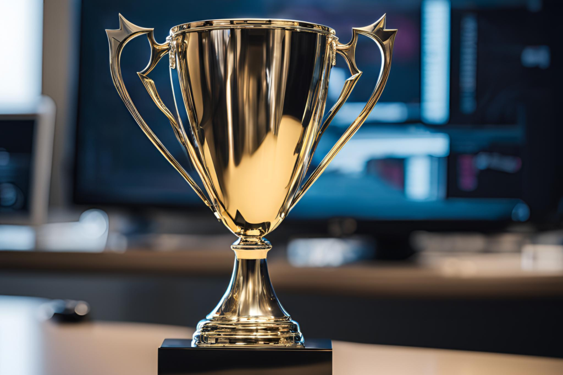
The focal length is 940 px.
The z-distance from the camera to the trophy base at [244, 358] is 0.704 m.
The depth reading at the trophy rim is 0.700 m.
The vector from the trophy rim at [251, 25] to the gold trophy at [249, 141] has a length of 0.088 m.
